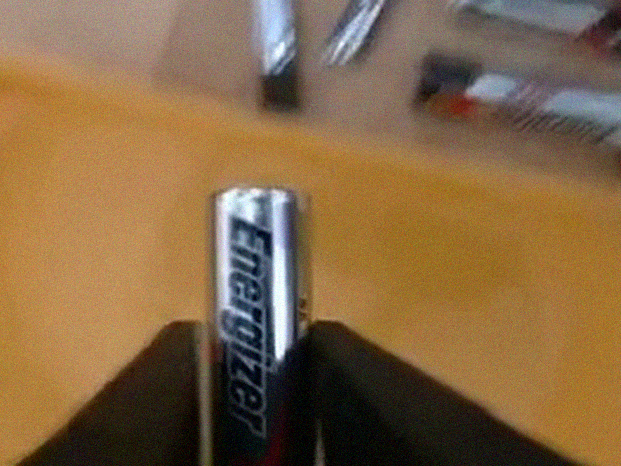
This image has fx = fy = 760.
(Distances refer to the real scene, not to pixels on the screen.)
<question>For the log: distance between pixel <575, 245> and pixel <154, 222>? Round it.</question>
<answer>11 cm</answer>
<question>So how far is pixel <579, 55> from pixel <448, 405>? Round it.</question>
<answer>14 cm</answer>
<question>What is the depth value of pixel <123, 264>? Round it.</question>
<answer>22 cm</answer>
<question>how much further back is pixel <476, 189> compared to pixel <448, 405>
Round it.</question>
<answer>12 cm</answer>
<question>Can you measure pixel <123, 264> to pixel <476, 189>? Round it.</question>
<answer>10 cm</answer>
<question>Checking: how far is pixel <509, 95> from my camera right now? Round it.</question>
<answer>20 cm</answer>
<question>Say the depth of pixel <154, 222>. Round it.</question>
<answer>22 cm</answer>
